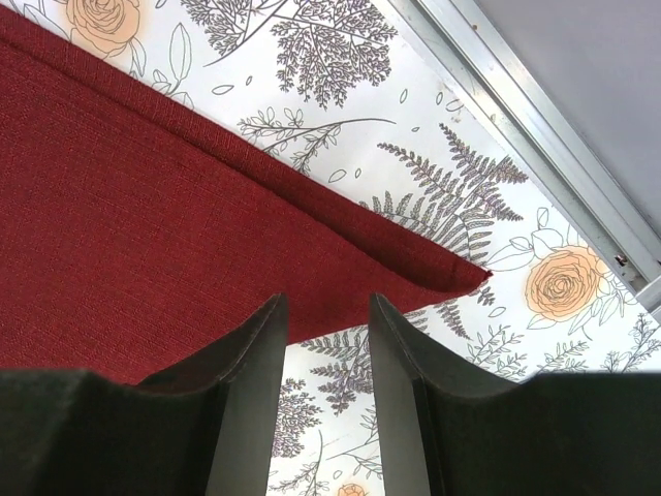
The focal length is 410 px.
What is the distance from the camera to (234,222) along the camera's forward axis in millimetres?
180

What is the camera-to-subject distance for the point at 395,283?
0.191 metres

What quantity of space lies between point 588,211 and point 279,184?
150 millimetres

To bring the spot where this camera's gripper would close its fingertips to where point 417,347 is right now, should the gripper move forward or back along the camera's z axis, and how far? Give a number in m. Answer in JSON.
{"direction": "back", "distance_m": 0.055}

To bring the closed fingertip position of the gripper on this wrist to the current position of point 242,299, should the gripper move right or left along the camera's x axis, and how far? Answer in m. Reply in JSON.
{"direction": "left", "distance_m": 0.041}

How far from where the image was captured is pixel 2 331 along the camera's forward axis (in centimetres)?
19.0

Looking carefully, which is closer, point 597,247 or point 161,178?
point 161,178

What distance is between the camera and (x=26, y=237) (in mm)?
176

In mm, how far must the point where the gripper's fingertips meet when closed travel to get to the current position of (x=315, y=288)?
43

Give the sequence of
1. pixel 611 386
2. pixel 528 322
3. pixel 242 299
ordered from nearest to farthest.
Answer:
pixel 611 386
pixel 242 299
pixel 528 322

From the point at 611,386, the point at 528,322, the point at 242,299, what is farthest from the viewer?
the point at 528,322

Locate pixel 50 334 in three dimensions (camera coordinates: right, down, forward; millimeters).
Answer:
(-134, 39, 192)

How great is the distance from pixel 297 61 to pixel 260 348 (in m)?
0.121

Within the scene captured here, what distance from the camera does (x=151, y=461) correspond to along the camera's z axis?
0.152 feet

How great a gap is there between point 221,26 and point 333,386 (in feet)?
0.579

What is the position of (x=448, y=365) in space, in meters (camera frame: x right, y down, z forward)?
(0.024, 0.023, 0.084)

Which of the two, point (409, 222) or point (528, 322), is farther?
point (528, 322)

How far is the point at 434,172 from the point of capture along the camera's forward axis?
0.183m

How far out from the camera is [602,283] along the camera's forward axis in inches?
8.23

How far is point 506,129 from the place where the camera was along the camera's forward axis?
18.1 cm

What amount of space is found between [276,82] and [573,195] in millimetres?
148

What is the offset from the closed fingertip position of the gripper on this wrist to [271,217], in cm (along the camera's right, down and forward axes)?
(-2.5, -3.4, 2.9)

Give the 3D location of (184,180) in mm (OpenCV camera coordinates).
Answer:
(-63, -31, 173)

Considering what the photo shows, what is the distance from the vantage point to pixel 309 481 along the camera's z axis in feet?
0.778

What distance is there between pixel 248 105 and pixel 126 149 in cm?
5.4

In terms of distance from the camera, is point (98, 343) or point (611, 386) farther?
point (98, 343)

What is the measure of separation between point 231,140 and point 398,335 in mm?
113
